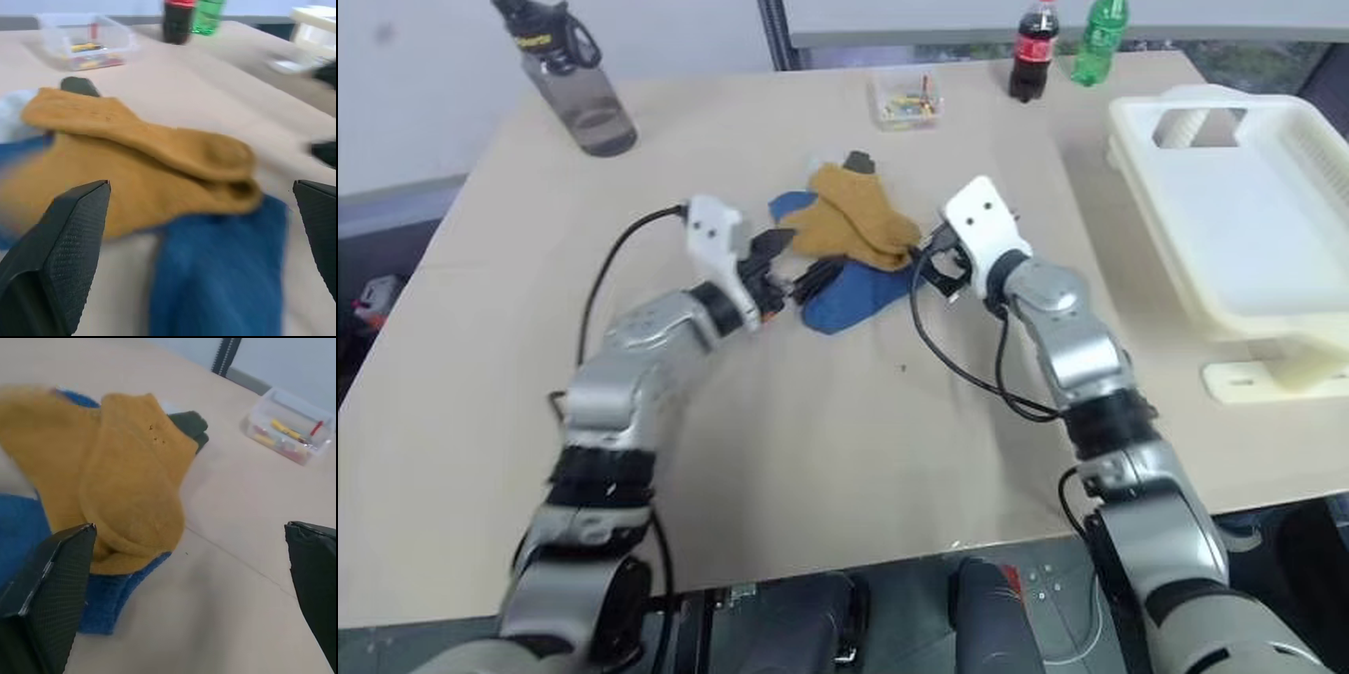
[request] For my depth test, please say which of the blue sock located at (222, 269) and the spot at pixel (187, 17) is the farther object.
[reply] Of the blue sock located at (222, 269) and the spot at pixel (187, 17), the more remote from the camera is the spot at pixel (187, 17).
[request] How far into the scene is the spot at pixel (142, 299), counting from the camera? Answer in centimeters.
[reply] The camera depth at the spot at pixel (142, 299) is 14.5cm.
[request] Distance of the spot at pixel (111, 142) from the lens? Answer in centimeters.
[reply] The z-distance from the camera to the spot at pixel (111, 142) is 19.7cm.
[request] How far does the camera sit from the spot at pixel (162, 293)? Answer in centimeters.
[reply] The spot at pixel (162, 293) lies at roughly 14.1cm from the camera.
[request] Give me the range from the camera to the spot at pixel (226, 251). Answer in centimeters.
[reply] Looking through the camera, the spot at pixel (226, 251) is about 16.2cm away.
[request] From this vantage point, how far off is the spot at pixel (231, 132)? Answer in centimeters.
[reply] From where the picture was taken, the spot at pixel (231, 132) is about 29.2cm away.
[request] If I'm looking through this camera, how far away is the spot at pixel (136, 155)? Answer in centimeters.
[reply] Along the camera's viewing axis, the spot at pixel (136, 155) is 19.3cm out.
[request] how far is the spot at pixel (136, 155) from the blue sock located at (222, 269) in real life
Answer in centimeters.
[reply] distance from the blue sock located at (222, 269) to the spot at pixel (136, 155) is roughly 9.4cm
